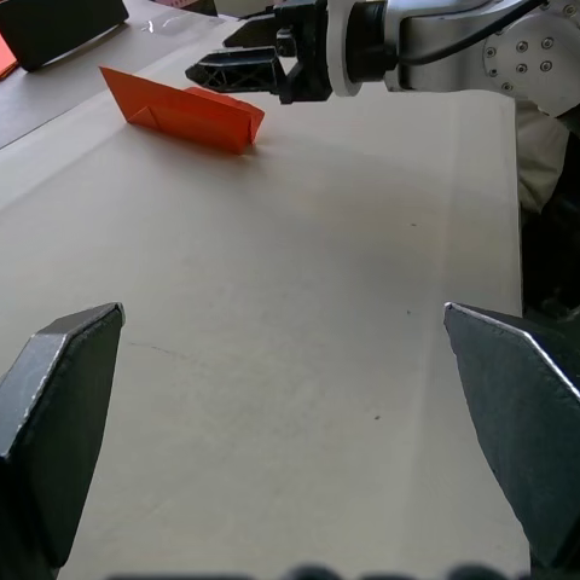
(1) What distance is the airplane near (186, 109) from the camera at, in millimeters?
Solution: 386
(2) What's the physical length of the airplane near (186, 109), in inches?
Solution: 5.1
